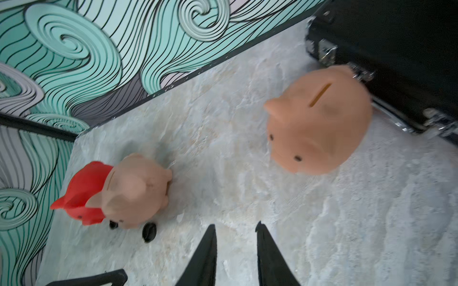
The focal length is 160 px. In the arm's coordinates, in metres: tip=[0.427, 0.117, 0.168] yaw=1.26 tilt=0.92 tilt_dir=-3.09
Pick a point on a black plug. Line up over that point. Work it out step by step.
Black plug: at (149, 231)
Where the gripper would land: (282, 219)
Gap right in the image ≈ -0.266 m
Gap up in the image ≈ -0.028 m
Image right, in the arm's axes = (cos(yaw), sin(yaw)) = (cos(1.26), sin(1.26)) = (0.306, 0.952)
Image up, in the arm's axes = (-sin(yaw), cos(yaw)) = (-0.952, 0.306)
Move = gap right × image right + gap up × image up = -0.266 × (0.306, 0.952) + (-0.028) × (-0.952, 0.306) = (-0.055, -0.262) m
New position = tip + move = (0.427, 0.117) + (-0.055, -0.262) = (0.372, -0.145) m
Distance to move = √((-0.055)² + (-0.262)²) = 0.268 m
Lined up already (within 0.02 m)? 0.268 ≥ 0.02, so no
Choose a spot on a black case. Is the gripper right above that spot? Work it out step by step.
Black case: at (396, 37)
Where the gripper would land: (282, 219)
Gap right in the image ≈ 0.159 m
Gap up in the image ≈ 0.185 m
Image right, in the arm's axes = (cos(yaw), sin(yaw)) = (cos(1.26), sin(1.26)) = (0.306, 0.952)
Image up, in the arm's axes = (-sin(yaw), cos(yaw)) = (-0.952, 0.306)
Move = gap right × image right + gap up × image up = 0.159 × (0.306, 0.952) + 0.185 × (-0.952, 0.306) = (-0.127, 0.208) m
New position = tip + move = (0.427, 0.117) + (-0.127, 0.208) = (0.300, 0.325) m
Distance to move = √((-0.127)² + 0.208²) = 0.244 m
Lined up (within 0.02 m)? 0.244 ≥ 0.02, so no
